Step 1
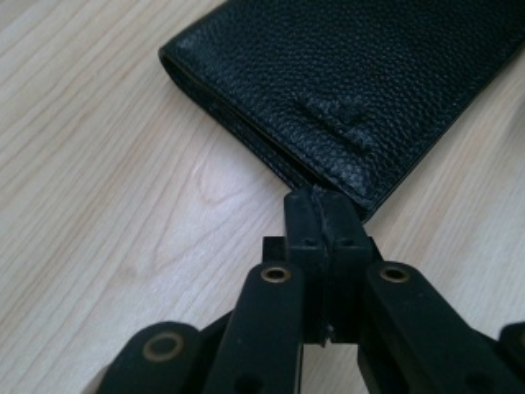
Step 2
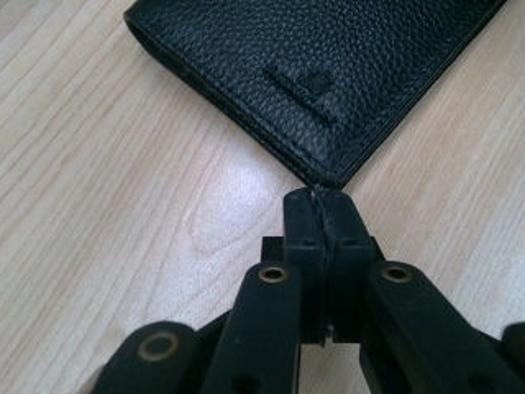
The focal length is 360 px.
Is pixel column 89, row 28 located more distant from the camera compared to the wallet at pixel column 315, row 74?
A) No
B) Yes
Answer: B
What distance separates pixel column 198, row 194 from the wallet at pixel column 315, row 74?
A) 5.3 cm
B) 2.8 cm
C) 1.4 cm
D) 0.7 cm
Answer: A
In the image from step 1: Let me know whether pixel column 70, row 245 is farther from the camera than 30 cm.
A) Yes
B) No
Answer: B
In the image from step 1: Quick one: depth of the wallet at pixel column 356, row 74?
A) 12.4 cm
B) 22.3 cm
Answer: A
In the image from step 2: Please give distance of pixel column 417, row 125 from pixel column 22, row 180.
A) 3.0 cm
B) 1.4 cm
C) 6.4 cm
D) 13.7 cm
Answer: D
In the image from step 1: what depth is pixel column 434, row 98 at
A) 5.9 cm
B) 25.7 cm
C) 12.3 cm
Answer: C
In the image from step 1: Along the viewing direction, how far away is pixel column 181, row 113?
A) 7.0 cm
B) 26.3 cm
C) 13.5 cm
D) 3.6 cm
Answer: C
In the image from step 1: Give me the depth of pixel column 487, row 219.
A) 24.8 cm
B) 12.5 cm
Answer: B
